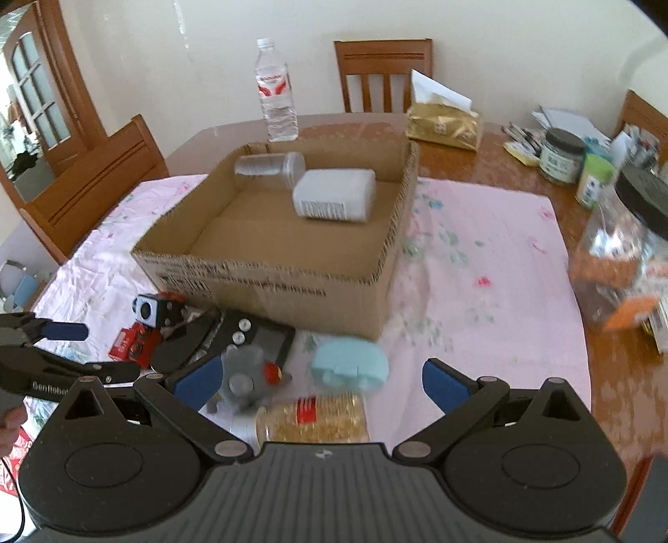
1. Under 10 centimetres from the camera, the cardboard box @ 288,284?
No
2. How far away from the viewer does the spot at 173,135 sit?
Approximately 153.3 centimetres
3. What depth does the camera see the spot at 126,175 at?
Approximately 62.1 centimetres
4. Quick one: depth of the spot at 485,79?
Approximately 92.5 centimetres
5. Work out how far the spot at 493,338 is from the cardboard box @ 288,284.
Approximately 17.9 centimetres
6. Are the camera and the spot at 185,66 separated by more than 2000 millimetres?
No
